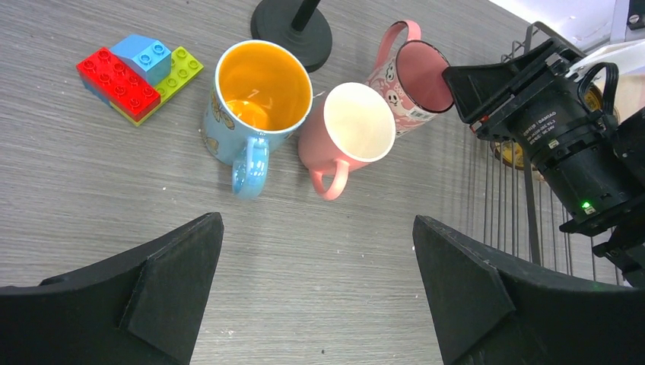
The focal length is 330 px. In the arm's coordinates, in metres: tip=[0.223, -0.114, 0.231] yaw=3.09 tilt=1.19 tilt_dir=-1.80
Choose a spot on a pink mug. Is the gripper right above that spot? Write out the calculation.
Pink mug: pixel (406, 79)
Spot straight below the gripper: (228, 254)
Gap right in the picture ≈ 0.157 m
Gap up in the picture ≈ 0.185 m
Picture right, in the arm's axes = (cos(yaw), sin(yaw)) = (cos(3.09), sin(3.09)) = (-0.999, 0.052)
Picture up, in the arm's axes = (-sin(yaw), cos(yaw)) = (-0.052, -0.999)
Move = gap right × picture right + gap up × picture up = 0.157 × (-0.999, 0.052) + 0.185 × (-0.052, -0.999) = (-0.166, -0.177) m
Goal = tip + move = (0.223, -0.114) + (-0.166, -0.177) = (0.057, -0.291) m
Length of the move = √((-0.166)² + (-0.177)²) = 0.243 m
Lined up (within 0.02 m)? 0.243 ≥ 0.02, so no
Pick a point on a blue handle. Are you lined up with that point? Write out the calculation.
Blue handle: pixel (252, 160)
Spot straight below the gripper: (228, 254)
Gap right in the picture ≈ -0.004 m
Gap up in the picture ≈ 0.069 m
Picture right, in the arm's axes = (cos(yaw), sin(yaw)) = (cos(3.09), sin(3.09)) = (-0.999, 0.052)
Picture up, in the arm's axes = (-sin(yaw), cos(yaw)) = (-0.052, -0.999)
Move = gap right × picture right + gap up × picture up = -0.004 × (-0.999, 0.052) + 0.069 × (-0.052, -0.999) = (0.000, -0.069) m
Goal = tip + move = (0.223, -0.114) + (0.000, -0.069) = (0.223, -0.183) m
Length of the move = √(0.000² + (-0.069)²) = 0.069 m
Lined up (within 0.02 m)? 0.069 ≥ 0.02, so no
